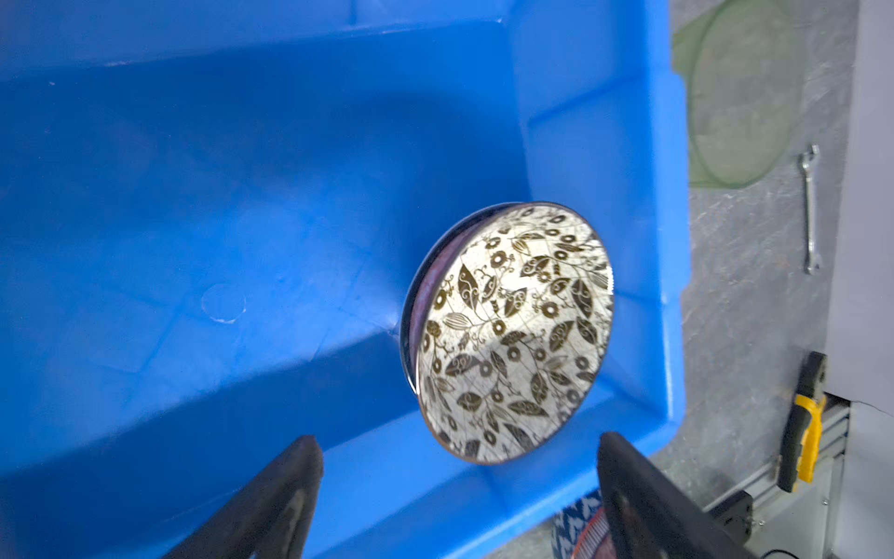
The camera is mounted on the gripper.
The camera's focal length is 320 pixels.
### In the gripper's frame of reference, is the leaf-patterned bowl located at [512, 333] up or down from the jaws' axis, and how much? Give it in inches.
It's 1.3 in down.

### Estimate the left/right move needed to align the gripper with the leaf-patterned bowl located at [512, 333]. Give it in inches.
1.6 in to the right or so.

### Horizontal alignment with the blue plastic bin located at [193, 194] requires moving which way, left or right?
That's left.

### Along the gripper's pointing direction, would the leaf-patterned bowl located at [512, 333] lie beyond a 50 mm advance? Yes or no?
yes

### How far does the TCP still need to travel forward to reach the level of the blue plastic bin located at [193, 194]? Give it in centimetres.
Around 10.0 cm forward.

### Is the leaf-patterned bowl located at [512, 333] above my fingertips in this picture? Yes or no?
Yes.

